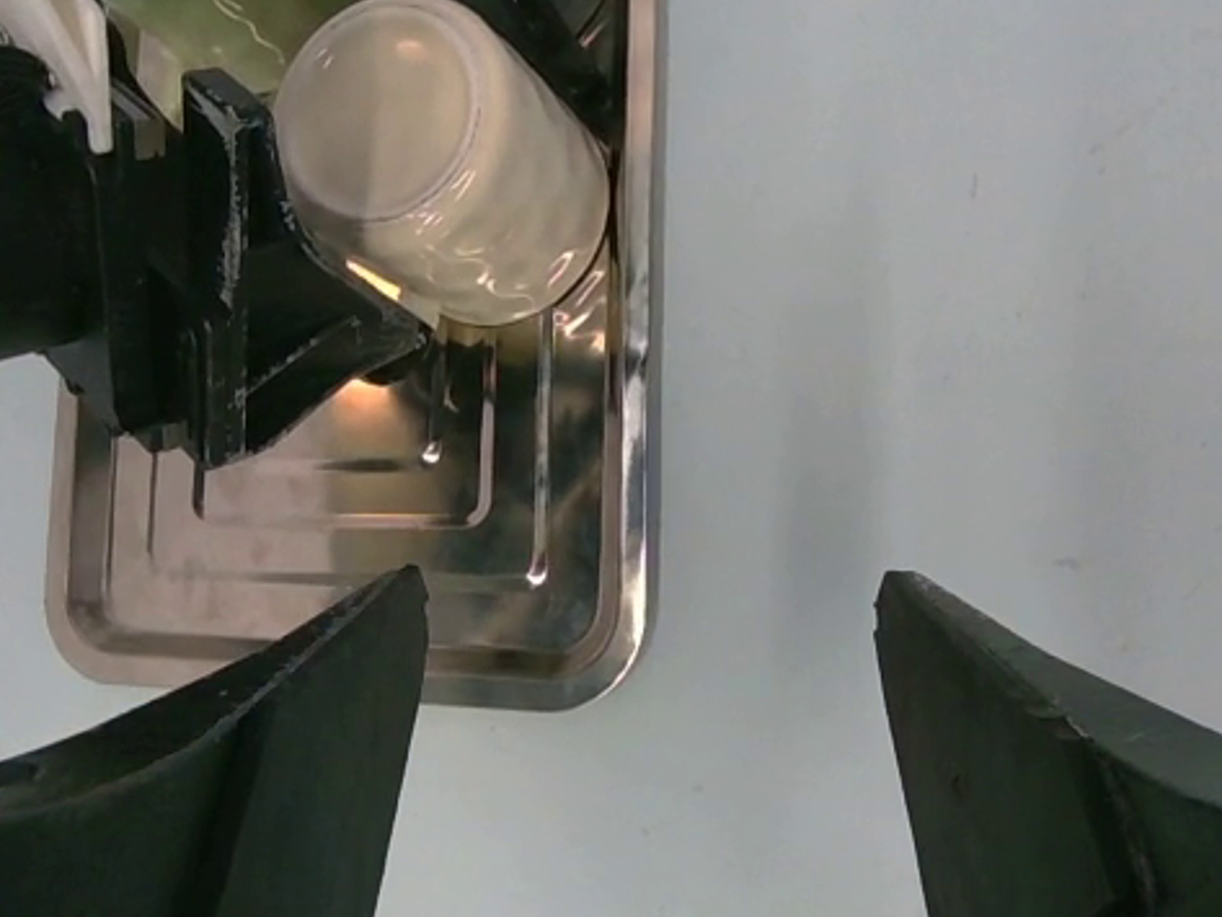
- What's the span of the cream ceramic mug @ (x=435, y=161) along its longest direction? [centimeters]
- 11.5 centimetres
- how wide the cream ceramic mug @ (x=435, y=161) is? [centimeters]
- 7.8 centimetres
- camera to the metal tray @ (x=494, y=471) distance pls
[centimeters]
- 37.3 centimetres
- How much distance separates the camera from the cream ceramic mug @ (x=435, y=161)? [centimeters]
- 29.3 centimetres
